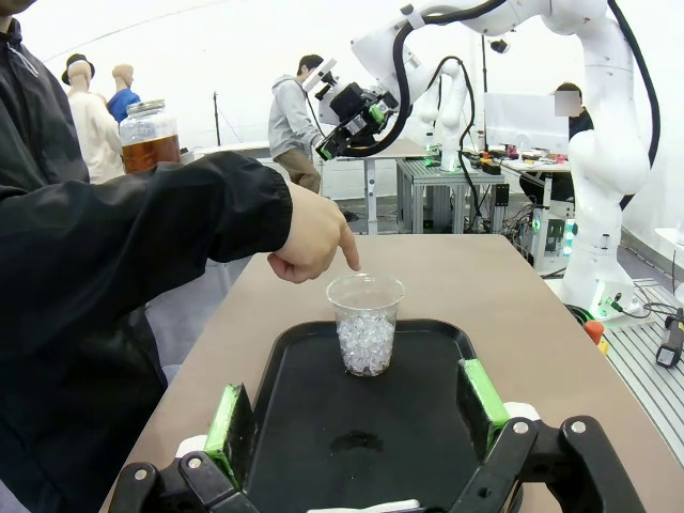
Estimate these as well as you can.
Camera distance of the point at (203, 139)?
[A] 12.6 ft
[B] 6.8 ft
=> A
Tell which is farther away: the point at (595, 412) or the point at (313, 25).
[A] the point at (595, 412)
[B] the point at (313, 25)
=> B
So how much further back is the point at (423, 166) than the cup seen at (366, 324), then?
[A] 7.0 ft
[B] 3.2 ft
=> A
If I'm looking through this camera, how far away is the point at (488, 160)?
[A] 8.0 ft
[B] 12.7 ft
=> A
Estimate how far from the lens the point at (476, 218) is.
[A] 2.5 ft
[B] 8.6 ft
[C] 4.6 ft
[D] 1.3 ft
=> B
